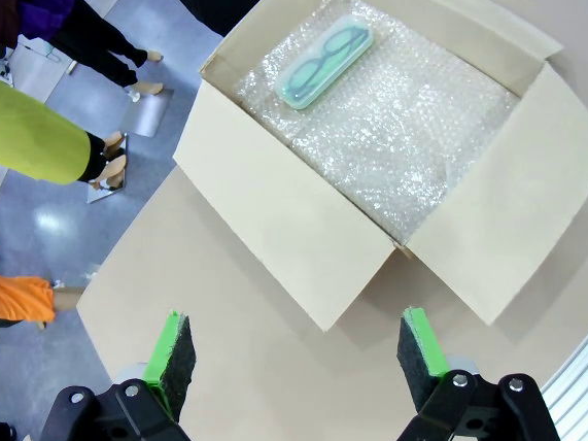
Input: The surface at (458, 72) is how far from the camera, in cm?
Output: ~42.6 cm.
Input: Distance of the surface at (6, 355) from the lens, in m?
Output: ~2.131 m.
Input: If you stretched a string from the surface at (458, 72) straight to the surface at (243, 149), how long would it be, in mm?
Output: ~296 mm.
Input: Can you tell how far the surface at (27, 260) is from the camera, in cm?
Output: ~226.3 cm.
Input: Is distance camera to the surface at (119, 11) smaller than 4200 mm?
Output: Yes.
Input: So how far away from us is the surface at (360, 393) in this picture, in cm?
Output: ~41.0 cm.
